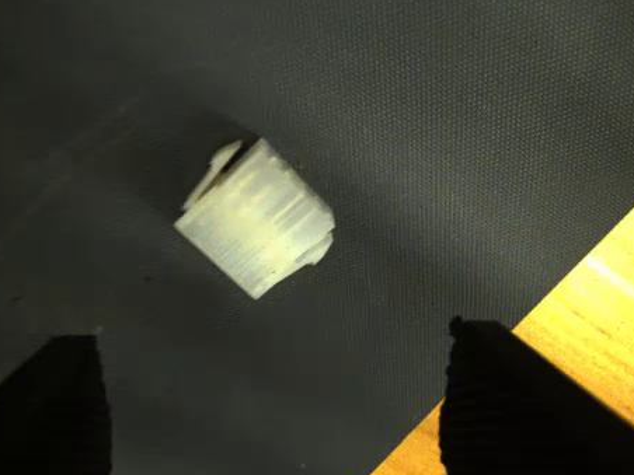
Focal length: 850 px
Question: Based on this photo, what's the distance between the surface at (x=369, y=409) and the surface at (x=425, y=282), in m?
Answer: 0.03 metres.

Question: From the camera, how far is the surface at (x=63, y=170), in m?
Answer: 0.17 metres.

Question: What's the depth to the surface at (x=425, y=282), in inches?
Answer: 7 inches.

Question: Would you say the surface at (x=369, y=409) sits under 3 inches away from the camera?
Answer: No.

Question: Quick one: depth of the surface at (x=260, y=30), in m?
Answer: 0.16 metres.

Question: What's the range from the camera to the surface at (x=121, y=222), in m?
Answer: 0.18 metres.

